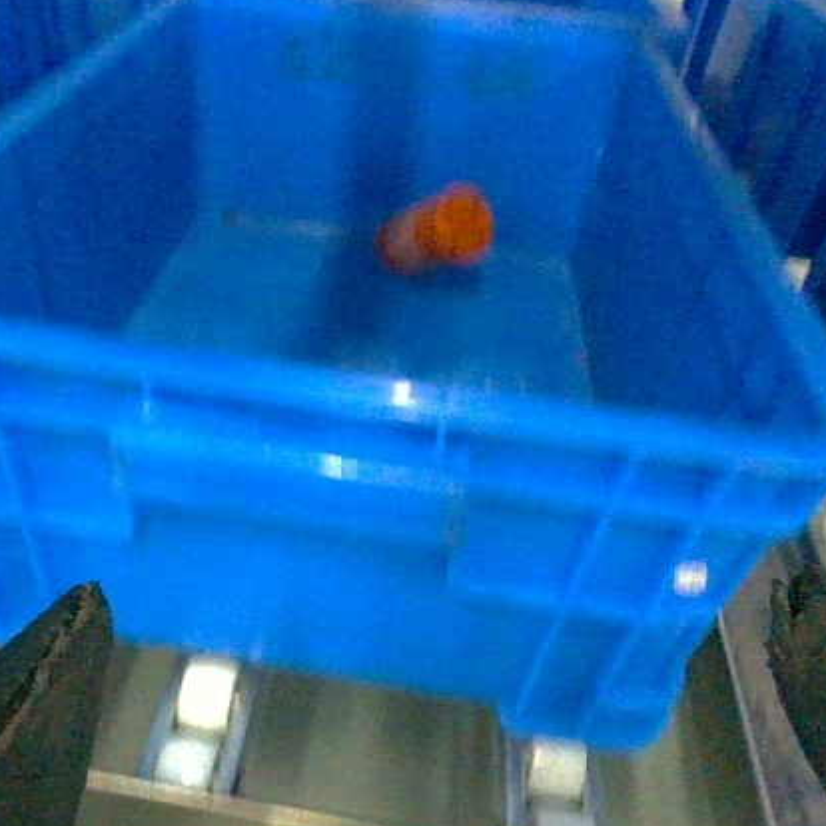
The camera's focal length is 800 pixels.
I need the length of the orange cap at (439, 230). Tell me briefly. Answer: Roughly 8.5 centimetres.
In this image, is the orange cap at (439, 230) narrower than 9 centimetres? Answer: Yes
